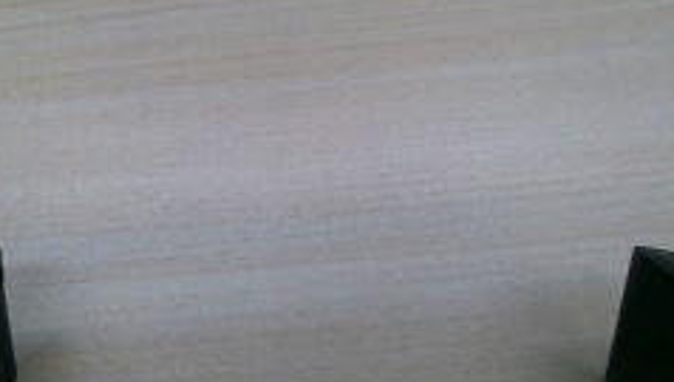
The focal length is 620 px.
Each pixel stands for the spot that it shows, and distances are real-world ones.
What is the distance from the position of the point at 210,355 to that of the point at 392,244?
0.036 meters

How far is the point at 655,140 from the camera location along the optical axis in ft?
0.411

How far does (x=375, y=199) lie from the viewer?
11.2 cm

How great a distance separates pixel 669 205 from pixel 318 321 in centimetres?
6.7

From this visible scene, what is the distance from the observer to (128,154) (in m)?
0.111

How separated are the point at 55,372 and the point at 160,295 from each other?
0.020 metres

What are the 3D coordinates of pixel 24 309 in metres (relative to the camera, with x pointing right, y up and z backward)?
(-0.052, -0.020, -0.095)

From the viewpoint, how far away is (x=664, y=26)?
5.56 inches

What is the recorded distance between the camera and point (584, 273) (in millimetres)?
109

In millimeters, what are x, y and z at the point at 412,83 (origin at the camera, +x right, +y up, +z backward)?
(14, 21, -126)

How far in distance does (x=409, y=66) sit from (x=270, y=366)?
0.220ft

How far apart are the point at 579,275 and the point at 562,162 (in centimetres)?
2.3

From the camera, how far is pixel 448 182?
0.116 m

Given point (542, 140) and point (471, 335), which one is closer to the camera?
point (471, 335)

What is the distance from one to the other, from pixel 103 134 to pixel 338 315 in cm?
5.6

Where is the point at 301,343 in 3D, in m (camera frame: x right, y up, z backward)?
(-0.006, -0.025, -0.098)

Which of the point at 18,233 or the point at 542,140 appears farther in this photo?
the point at 542,140

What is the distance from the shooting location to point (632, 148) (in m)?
0.124

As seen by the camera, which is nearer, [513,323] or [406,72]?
[513,323]

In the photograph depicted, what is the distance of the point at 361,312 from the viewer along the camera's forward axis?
0.333 feet

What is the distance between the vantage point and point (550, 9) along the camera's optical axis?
5.53 inches
